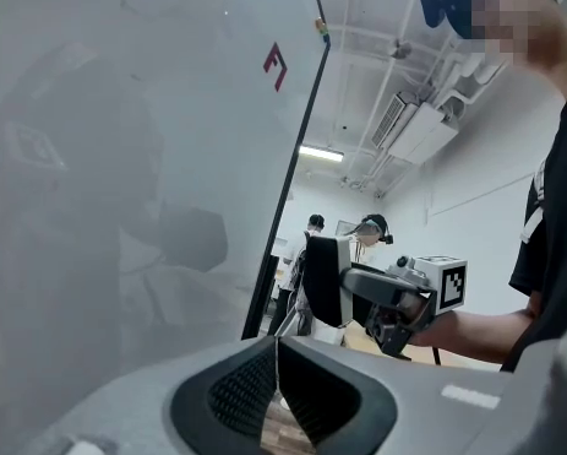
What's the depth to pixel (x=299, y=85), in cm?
Around 30 cm
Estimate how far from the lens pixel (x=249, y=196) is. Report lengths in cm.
Around 24 cm
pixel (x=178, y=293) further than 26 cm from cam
No
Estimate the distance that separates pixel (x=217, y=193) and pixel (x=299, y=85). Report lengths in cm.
Around 27 cm
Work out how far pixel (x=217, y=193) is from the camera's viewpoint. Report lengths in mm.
Around 184 mm
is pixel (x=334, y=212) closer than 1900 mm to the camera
No
